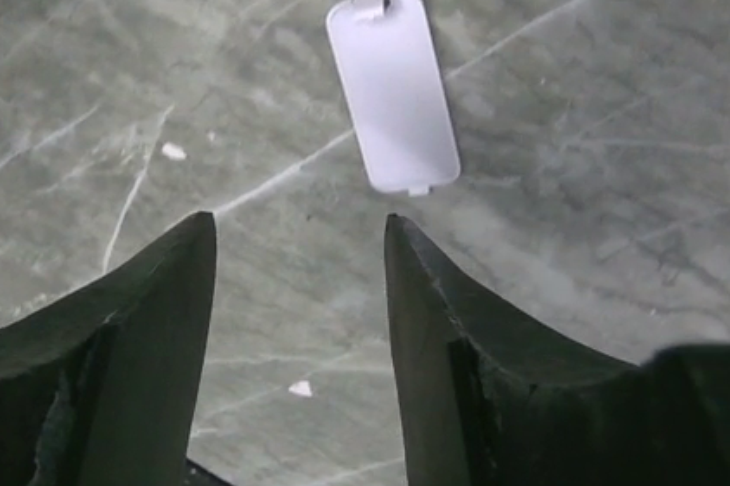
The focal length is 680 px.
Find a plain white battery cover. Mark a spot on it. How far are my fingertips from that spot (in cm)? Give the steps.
Where the fingertips would meet: at (296, 229), depth ~ 14.9 cm
Plain white battery cover: at (379, 31), depth ~ 18.8 cm
Ahead = object depth - fingertip depth = 18.8 - 14.9 = 3.9 cm
Right of the fingertips ~ 2.2 cm
Down from the fingertips ~ -5.0 cm
Distance = sqrt(ahead**2 + right**2 + down**2) = sqrt(3.9**2 + 2.2**2 + (-5.0)**2) = 6.7 cm
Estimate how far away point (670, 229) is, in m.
0.20
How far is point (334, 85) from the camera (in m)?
0.20
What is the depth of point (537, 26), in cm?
18.1
